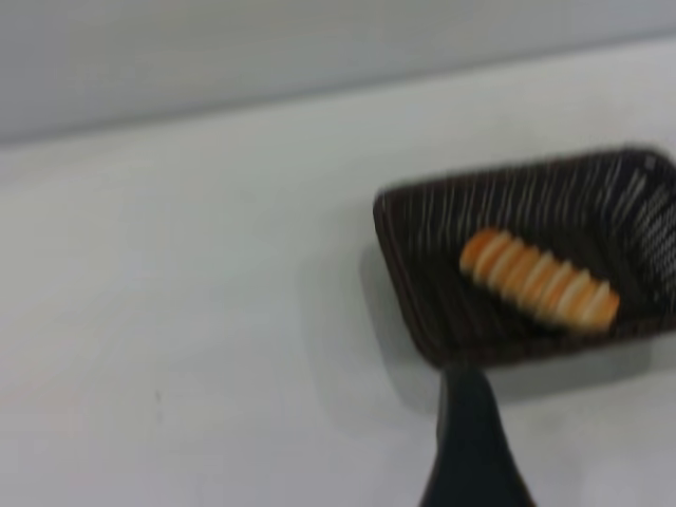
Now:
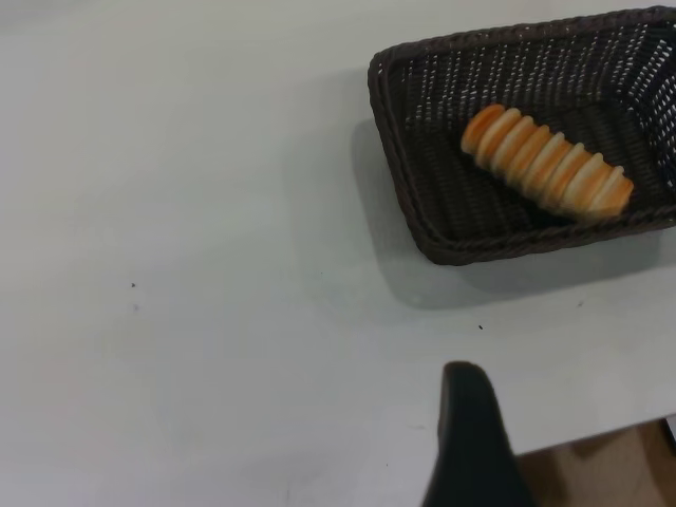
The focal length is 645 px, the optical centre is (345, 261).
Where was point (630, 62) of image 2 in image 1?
[609, 192]
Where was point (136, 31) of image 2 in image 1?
[170, 173]
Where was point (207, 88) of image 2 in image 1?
[232, 220]
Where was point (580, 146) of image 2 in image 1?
[568, 263]
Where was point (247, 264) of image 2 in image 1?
[267, 379]
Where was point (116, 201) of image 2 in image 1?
[149, 323]
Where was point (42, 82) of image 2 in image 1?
[86, 220]
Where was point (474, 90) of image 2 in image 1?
[469, 218]
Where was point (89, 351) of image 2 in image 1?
[120, 465]
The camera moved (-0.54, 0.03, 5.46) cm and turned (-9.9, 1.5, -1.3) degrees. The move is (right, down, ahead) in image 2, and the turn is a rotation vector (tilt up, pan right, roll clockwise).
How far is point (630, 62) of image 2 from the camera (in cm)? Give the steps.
Same point in image 1: (609, 192)
Lens distortion: small
With the camera's turn undone = (609, 192) rotated by (9.9, -1.5, 1.3) degrees = (601, 83)
Disparity in x = 601 − 630 = -29 px
Pixels from centre = 601 − 345 = 256 px
Depth = (focal length × move right − pixels from centre × move ahead) ÷ disparity = (645 × (-0.54) − 256 × 5.46) ÷ (-29) = (-348.3 − 1397.76) ÷ (-29) = -1746.06 ÷ (-29) = 60.2 cm
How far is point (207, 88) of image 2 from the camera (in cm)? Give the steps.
Same point in image 1: (232, 220)
Lens distortion: small
With the camera's turn undone = (232, 220) rotated by (9.9, -1.5, 1.3) degrees = (213, 102)
Disparity in y = 102 − 88 = 14 px
Pixels from centre = 102 − 261 = -159 px
Depth = (focal length × move down − pixels from centre × move ahead) ÷ disparity = (645 × 0.03 − (-159) × 5.46) ÷ 14 = (19.35 − (-868.14)) ÷ 14 = 887.49 ÷ 14 = 63.4 cm
